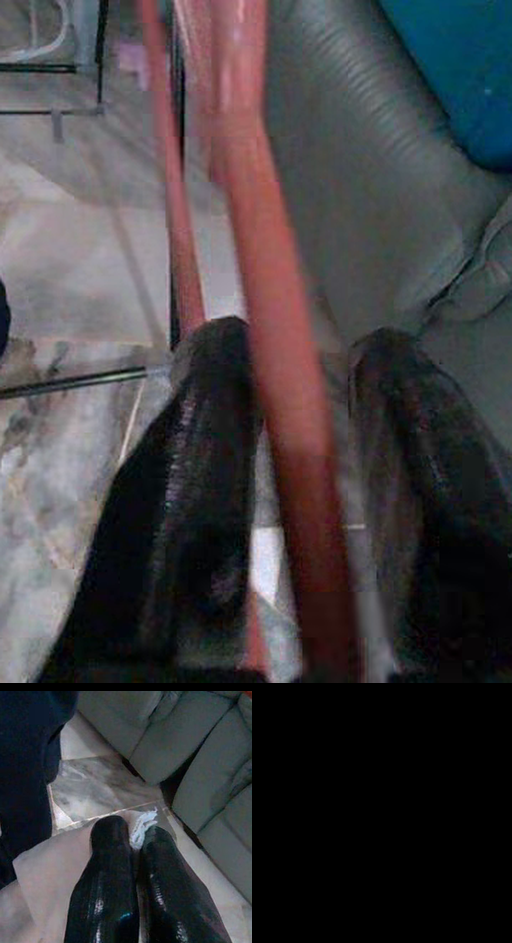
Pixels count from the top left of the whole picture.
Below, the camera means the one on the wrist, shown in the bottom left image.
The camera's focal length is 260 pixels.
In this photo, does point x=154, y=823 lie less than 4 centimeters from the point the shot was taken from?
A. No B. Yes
A
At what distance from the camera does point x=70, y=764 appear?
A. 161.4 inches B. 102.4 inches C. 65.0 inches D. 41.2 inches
D
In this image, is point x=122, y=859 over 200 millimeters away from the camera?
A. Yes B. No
B
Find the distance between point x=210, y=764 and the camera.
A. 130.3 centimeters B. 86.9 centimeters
B
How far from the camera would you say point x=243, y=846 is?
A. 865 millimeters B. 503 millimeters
A
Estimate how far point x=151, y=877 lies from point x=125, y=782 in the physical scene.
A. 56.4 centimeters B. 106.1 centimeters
B
